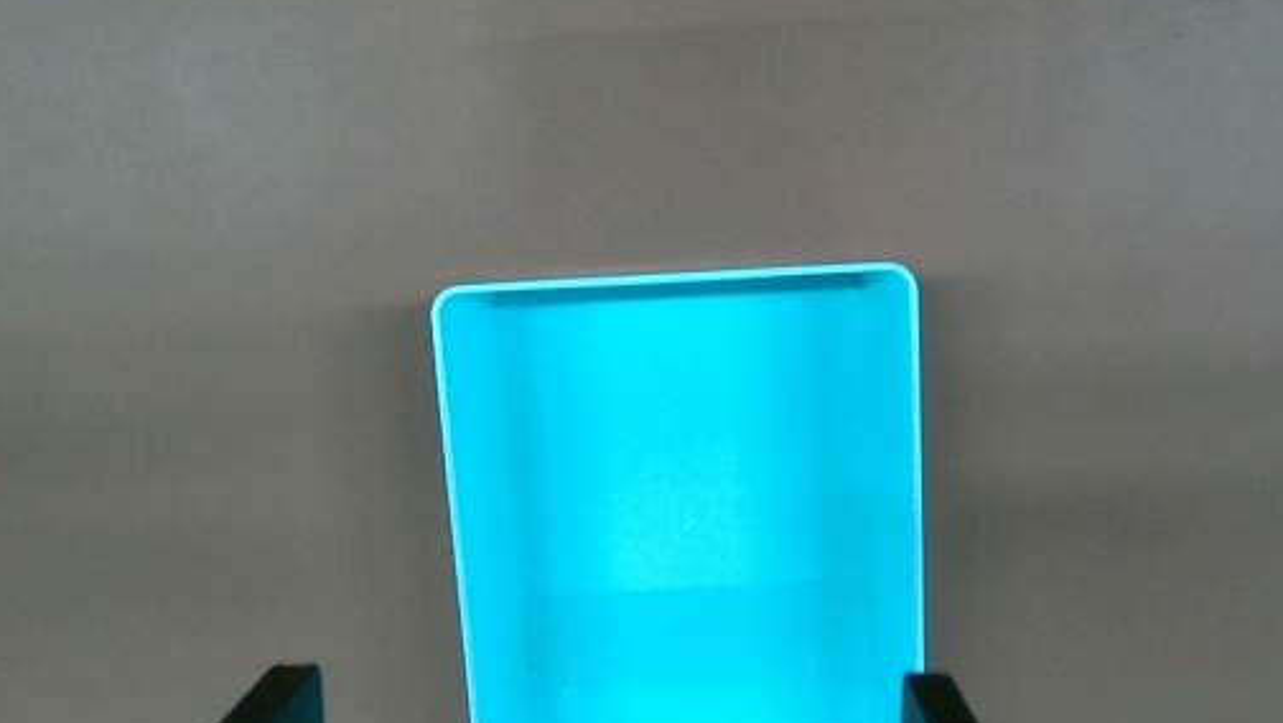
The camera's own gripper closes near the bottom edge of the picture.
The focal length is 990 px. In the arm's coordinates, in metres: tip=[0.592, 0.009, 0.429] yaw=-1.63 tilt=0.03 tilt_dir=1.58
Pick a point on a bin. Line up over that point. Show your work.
Bin: at (680, 533)
Going straight down, the gripper lands at: (679, 354)
Gap right in the image ≈ 0.000 m
Gap up in the image ≈ -0.108 m
Image right, in the arm's axes = (cos(yaw), sin(yaw)) = (cos(-1.63), sin(-1.63)) = (-0.059, -0.998)
Image up, in the arm's axes = (-sin(yaw), cos(yaw)) = (0.998, -0.059)
Move = gap right × image right + gap up × image up = 0.000 × (-0.059, -0.998) + (-0.108) × (0.998, -0.059) = (-0.108, 0.006) m
Target = tip + move = (0.592, 0.009) + (-0.108, 0.006) = (0.484, 0.015) m
Length of the move = √((-0.108)² + 0.006²) = 0.108 m
Lined up already (within 0.02 m)? 0.108 ≥ 0.02, so no
